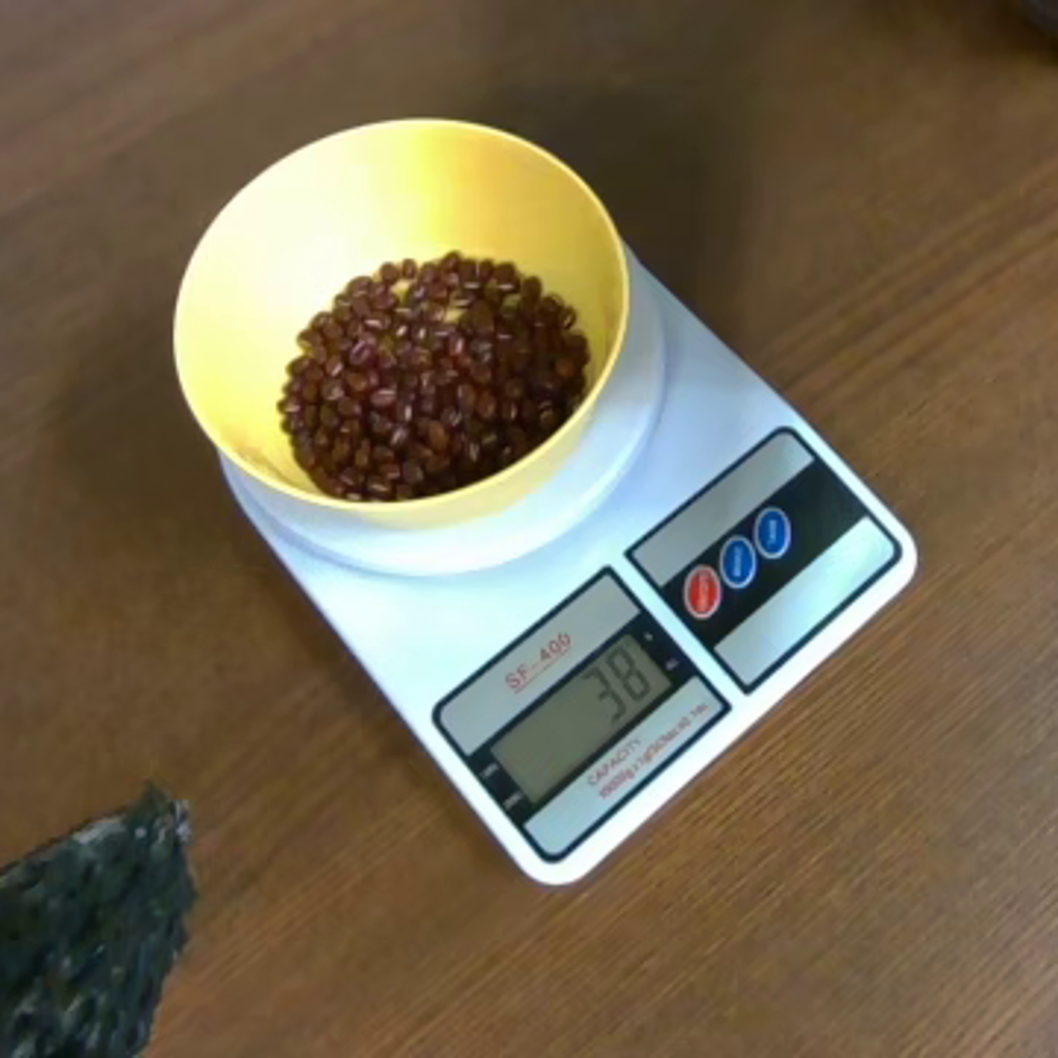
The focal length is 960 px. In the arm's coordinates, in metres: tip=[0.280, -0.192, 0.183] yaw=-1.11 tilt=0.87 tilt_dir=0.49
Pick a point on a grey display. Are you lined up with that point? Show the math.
Grey display: at (592, 700)
Spot straight below the gripper: (666, 917)
Offset right in the picture: about -0.021 m
Offset up in the picture: about 0.057 m
Picture right, in the arm's axes = (cos(yaw), sin(yaw)) = (cos(-1.11), sin(-1.11)) = (0.445, -0.896)
Picture up, in the arm's axes = (-sin(yaw), cos(yaw)) = (0.896, 0.445)
Move = offset right * picture right + offset up * picture up = -0.021 * (0.445, -0.896) + 0.057 * (0.896, 0.445) = (0.042, 0.044) m
Goal = tip + move = (0.280, -0.192) + (0.042, 0.044) = (0.322, -0.148) m
Distance to move = sqrt(0.042^2 + 0.044^2) = 0.061 m
Lined up (within 0.02 m)? 0.061 >= 0.02, so no
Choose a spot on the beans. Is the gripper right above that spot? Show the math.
Beans: at (433, 365)
Spot straight below the gripper: (666, 917)
Offset right in the picture: about -0.068 m
Offset up in the picture: about 0.150 m
Picture right, in the arm's axes = (cos(yaw), sin(yaw)) = (cos(-1.11), sin(-1.11)) = (0.445, -0.896)
Picture up, in the arm's axes = (-sin(yaw), cos(yaw)) = (0.896, 0.445)
Move = offset right * picture right + offset up * picture up = -0.068 * (0.445, -0.896) + 0.150 * (0.896, 0.445) = (0.104, 0.128) m
Goal = tip + move = (0.280, -0.192) + (0.104, 0.128) = (0.384, -0.064) m
Distance to move = sqrt(0.104^2 + 0.128^2) = 0.165 m
Lined up (within 0.02 m)? 0.165 >= 0.02, so no
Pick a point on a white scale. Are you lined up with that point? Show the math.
White scale: at (721, 430)
Spot straight below the gripper: (666, 917)
Offset right in the picture: about 0.018 m
Offset up in the picture: about 0.143 m
Picture right, in the arm's axes = (cos(yaw), sin(yaw)) = (cos(-1.11), sin(-1.11)) = (0.445, -0.896)
Picture up, in the arm's axes = (-sin(yaw), cos(yaw)) = (0.896, 0.445)
Move = offset right * picture right + offset up * picture up = 0.018 * (0.445, -0.896) + 0.143 * (0.896, 0.445) = (0.136, 0.048) m
Goal = tip + move = (0.280, -0.192) + (0.136, 0.048) = (0.416, -0.144) m
Distance to move = sqrt(0.136^2 + 0.048^2) = 0.144 m
Lined up (within 0.02 m)? 0.144 >= 0.02, so no
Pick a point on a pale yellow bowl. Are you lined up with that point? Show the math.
Pale yellow bowl: at (265, 236)
Spot straight below the gripper: (666, 917)
Offset right in the picture: about -0.113 m
Offset up in the picture: about 0.178 m
Picture right, in the arm's axes = (cos(yaw), sin(yaw)) = (cos(-1.11), sin(-1.11)) = (0.445, -0.896)
Picture up, in the arm's axes = (-sin(yaw), cos(yaw)) = (0.896, 0.445)
Move = offset right * picture right + offset up * picture up = -0.113 * (0.445, -0.896) + 0.178 * (0.896, 0.445) = (0.109, 0.180) m
Goal = tip + move = (0.280, -0.192) + (0.109, 0.180) = (0.389, -0.012) m
Distance to move = sqrt(0.109^2 + 0.180^2) = 0.210 m
Lined up (within 0.02 m)? 0.210 >= 0.02, so no
